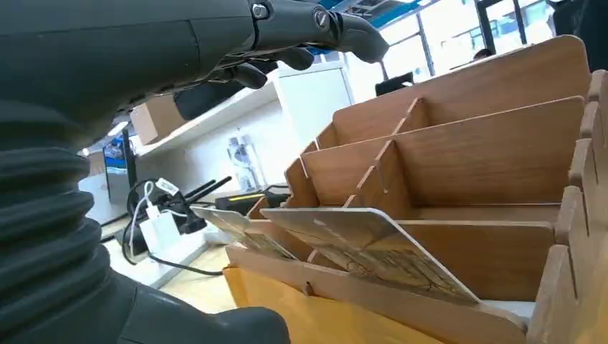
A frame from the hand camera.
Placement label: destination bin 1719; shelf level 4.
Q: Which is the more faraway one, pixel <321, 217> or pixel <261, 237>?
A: pixel <261, 237>
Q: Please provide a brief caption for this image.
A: Black robotic hand beside a wooden organiser
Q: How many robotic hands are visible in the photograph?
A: There is one robotic hand visible.
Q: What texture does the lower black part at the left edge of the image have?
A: It has a ribbed texture with raised, rounded folds.
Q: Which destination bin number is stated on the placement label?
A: Bin 1719
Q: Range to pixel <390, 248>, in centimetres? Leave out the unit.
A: 7.8
